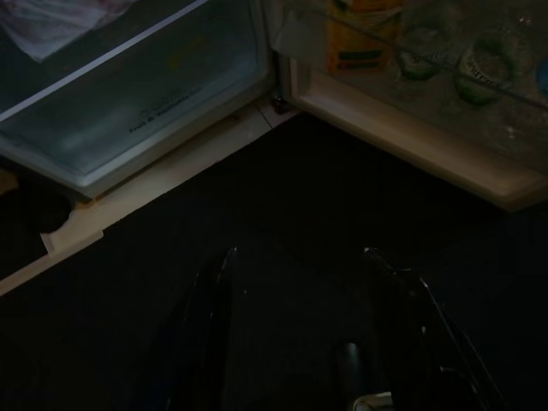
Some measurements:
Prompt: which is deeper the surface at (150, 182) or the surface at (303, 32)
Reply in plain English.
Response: In terms of distance to the camera, between the surface at (150, 182) and the surface at (303, 32) the larger belongs to the surface at (150, 182).

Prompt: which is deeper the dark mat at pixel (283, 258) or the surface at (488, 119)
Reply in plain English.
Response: In terms of distance to the camera, between the dark mat at pixel (283, 258) and the surface at (488, 119) the larger belongs to the dark mat at pixel (283, 258).

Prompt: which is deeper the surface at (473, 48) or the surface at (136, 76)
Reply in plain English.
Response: In terms of distance to the camera, between the surface at (473, 48) and the surface at (136, 76) the larger belongs to the surface at (136, 76).

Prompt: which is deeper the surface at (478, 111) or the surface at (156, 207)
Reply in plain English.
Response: In terms of distance to the camera, between the surface at (478, 111) and the surface at (156, 207) the larger belongs to the surface at (156, 207).

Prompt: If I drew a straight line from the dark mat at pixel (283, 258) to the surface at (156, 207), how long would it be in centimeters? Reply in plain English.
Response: In the real scene, the dark mat at pixel (283, 258) and the surface at (156, 207) are separated by 28.1 cm, point to point.

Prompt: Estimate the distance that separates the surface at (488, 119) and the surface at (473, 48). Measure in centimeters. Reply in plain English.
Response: A straight line from the surface at (488, 119) to the surface at (473, 48) would be 8.4 cm long.

